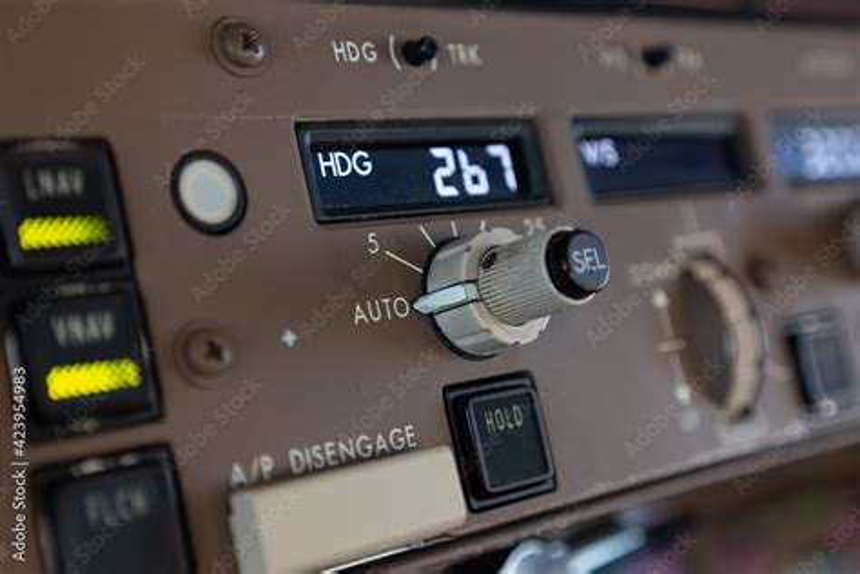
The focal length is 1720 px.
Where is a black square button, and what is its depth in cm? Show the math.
Pixel: (86, 362)
Endpoints: (69, 296), (102, 425)
Size in the image = √((102 − 69)² + (425 − 296)²) = 133 px
Real size ≈ 2.0 cm
Distance from the camera = focal length × real size ÷ size in the image = 1720 × 2.0 ÷ 133 = 25.9 cm
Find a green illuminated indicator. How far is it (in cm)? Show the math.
Pixel: (91, 378)
Endpoints: (48, 385), (138, 371)
Size in the image = √((138 − 48)² + (385 − 371)²) = 91 px
Real size ≈ 1.4 cm
Distance from the camera = focal length × real size ÷ size in the image = 1720 × 1.4 ÷ 91 = 26.5 cm
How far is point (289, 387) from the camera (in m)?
0.278
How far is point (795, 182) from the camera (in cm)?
36.8
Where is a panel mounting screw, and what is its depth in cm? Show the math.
Pixel: (240, 46)
Endpoints: (218, 20), (260, 71)
Size in the image = √((260 − 218)² + (71 − 20)²) = 66 px
Real size ≈ 1.1 cm
Distance from the camera = focal length × real size ÷ size in the image = 1720 × 1.1 ÷ 66 = 28.7 cm
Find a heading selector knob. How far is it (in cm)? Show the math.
Pixel: (510, 286)
Endpoints: (416, 309), (606, 255)
Size in the image = √((606 − 416)² + (309 − 255)²) = 198 px
Real size ≈ 3.3 cm
Distance from the camera = focal length × real size ÷ size in the image = 1720 × 3.3 ÷ 198 = 28.7 cm
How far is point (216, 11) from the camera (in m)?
0.287
